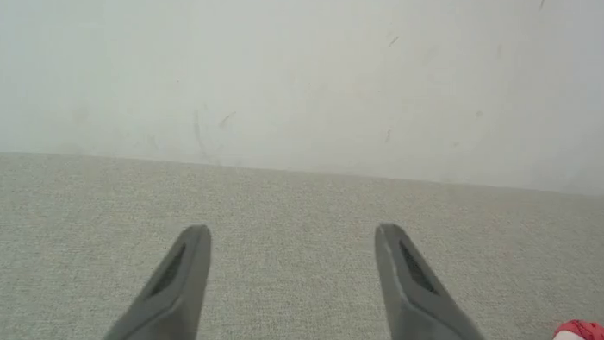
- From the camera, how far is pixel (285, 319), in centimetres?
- I'd estimate 25.6 cm.
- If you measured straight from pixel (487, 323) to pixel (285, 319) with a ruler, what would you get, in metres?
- Looks like 0.132 m.
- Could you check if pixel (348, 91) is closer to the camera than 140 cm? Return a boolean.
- true
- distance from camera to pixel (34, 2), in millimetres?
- Maybe 464 mm.
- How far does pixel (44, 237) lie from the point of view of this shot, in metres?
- Its depth is about 0.303 m.
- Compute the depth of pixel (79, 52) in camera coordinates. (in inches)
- Roughly 19.6 in from the viewpoint.
